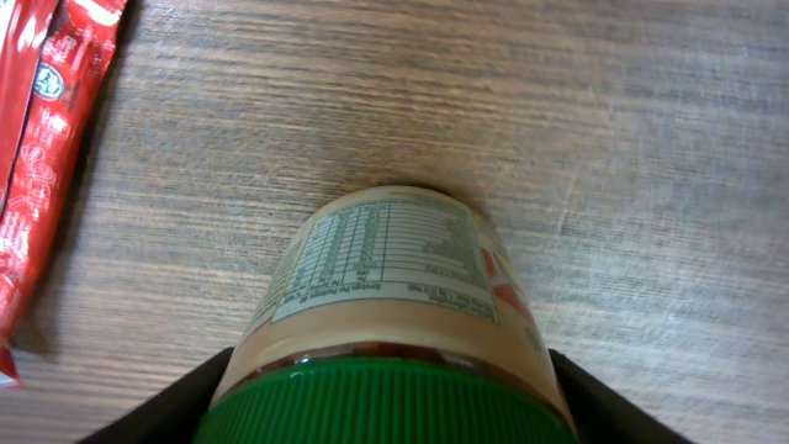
### Suppose you list the objects from nearest to farthest relative to the camera. Is the jar seen at (x=390, y=353) listed later than the red packet seen at (x=78, y=49)?
(A) yes (B) no
(B)

### At a constant speed, which of the jar seen at (x=390, y=353) or the red packet seen at (x=78, y=49) would the camera reach sooner if heading straight for it?
(A) the red packet (B) the jar
(B)

### Looking at a transparency of this image from the side where it reads correctly, is the red packet seen at (x=78, y=49) to the right or left?
(A) right (B) left
(B)

### If a robot told to pick up whichever of the jar seen at (x=390, y=353) or the red packet seen at (x=78, y=49) is on the right grabbed the wrong one, which did it grab?
(A) the red packet (B) the jar
(A)

